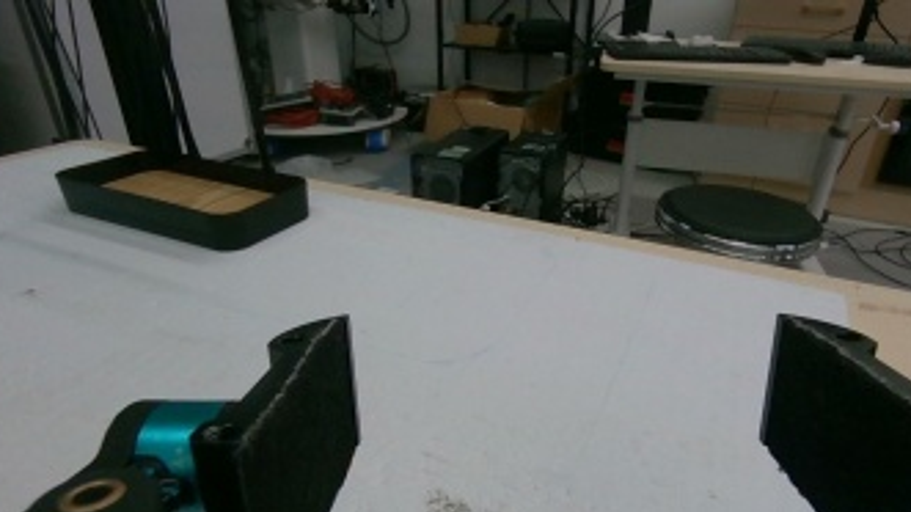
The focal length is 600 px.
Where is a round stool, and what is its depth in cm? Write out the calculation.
Position in the image: (744, 224)
Opposite edges: (659, 206), (818, 238)
Apparent size = √((818 - 659)² + (238 - 206)²) = 162 px
Real size ≈ 30.1 cm
Distance = focal length × real size / apparent size = 600 × 30.1 / 162 = 111.5 cm
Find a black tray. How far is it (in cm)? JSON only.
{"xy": [232, 229], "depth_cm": 43.9}
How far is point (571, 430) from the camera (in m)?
0.286
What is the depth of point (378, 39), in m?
3.418
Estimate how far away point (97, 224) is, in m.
0.484
